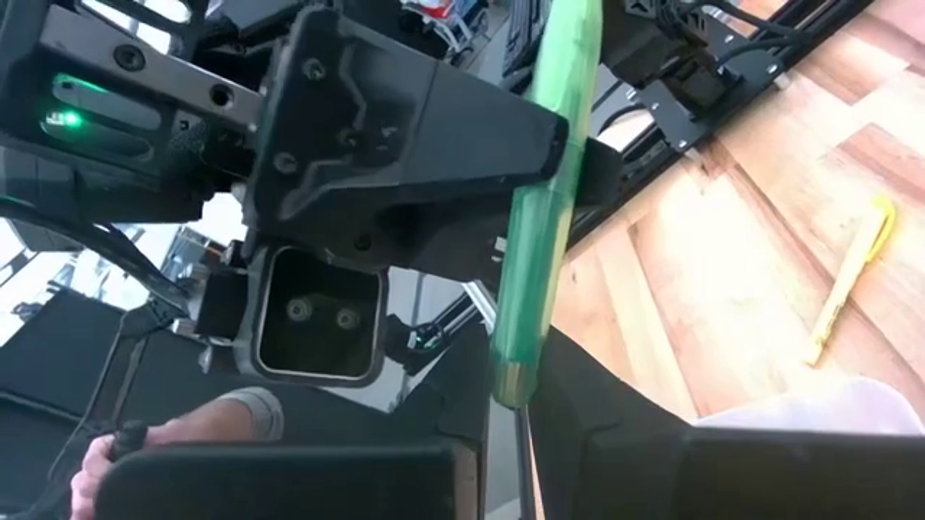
Q1. in gripper-cam coordinates, is the green marker @ (x=570, y=48) an up move or a down move?
A1. Should be up.

Q2. Is it a move to the right to line the TCP up with the green marker @ (x=570, y=48)? Answer yes or no.
A2. Yes

